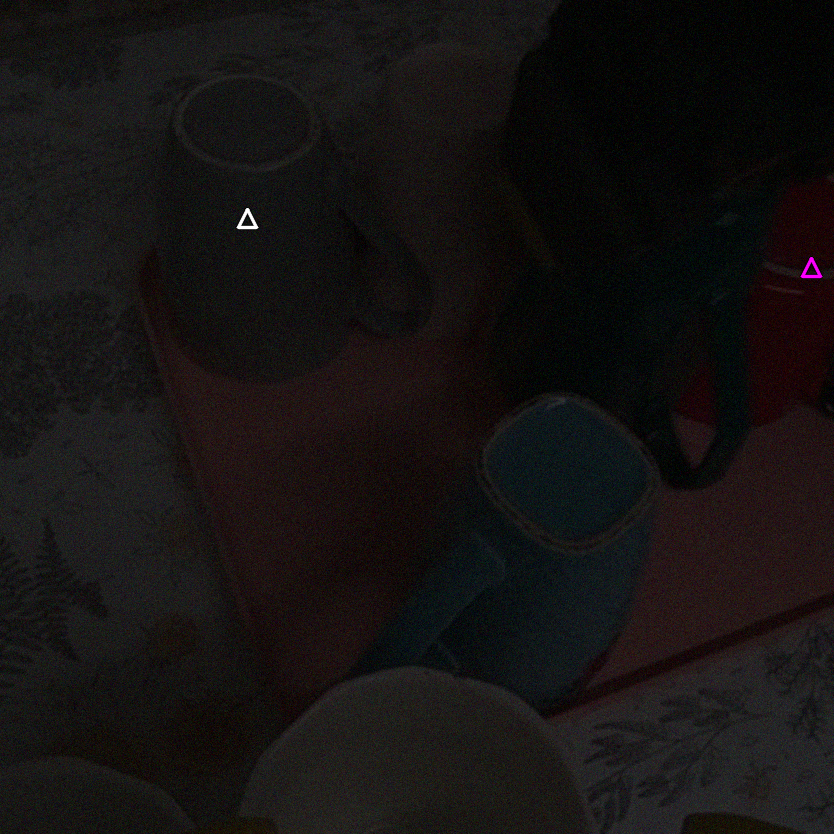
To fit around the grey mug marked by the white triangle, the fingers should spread 0.084 m.
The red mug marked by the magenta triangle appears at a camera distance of 0.359 m.
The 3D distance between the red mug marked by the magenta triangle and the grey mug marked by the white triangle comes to 0.210 m.
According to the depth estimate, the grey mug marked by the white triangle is 0.334 m from the camera.
